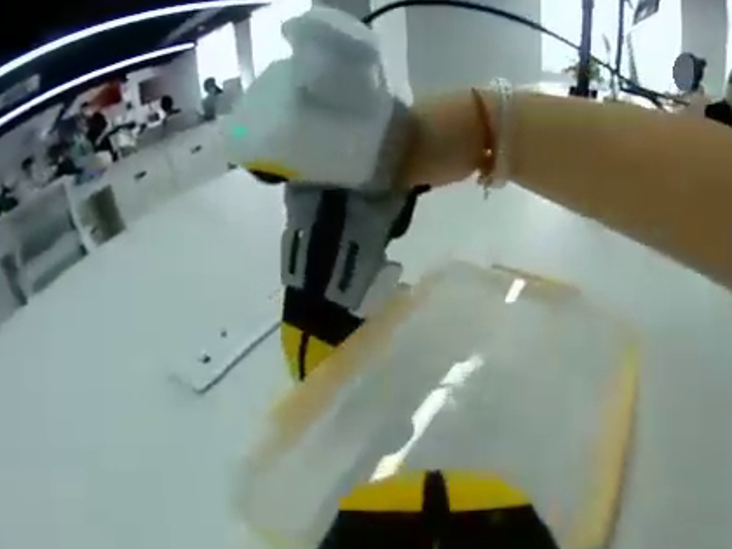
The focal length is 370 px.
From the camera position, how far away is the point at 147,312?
0.40 meters

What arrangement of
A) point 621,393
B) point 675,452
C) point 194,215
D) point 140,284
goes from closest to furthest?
point 675,452 → point 621,393 → point 140,284 → point 194,215

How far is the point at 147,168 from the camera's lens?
181.2cm

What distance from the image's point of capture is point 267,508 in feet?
0.62

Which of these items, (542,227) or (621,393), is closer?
(621,393)

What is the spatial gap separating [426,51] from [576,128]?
503.3cm

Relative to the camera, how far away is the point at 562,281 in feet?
1.09

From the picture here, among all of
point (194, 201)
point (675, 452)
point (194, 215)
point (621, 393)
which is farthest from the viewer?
point (194, 201)

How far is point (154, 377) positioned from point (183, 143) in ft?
7.45

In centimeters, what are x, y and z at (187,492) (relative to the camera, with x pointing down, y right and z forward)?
(14.4, -13.1, 20.0)

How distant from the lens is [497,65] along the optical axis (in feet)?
12.71

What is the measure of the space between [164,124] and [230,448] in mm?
4518

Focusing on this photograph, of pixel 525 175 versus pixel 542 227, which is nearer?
pixel 525 175

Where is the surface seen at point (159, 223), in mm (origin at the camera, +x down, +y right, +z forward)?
(-111, -439, 683)

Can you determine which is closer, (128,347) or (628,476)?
(628,476)

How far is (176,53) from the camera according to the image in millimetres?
4926

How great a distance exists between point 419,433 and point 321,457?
2.60 inches

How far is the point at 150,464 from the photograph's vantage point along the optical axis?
220mm

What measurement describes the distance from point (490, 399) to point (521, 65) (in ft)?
15.55

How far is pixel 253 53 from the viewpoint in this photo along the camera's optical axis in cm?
494.4

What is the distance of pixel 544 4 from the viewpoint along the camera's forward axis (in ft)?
10.38

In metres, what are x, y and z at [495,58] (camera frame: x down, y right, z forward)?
(-2.762, 1.493, 3.839)

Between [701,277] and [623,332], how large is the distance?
18.1cm
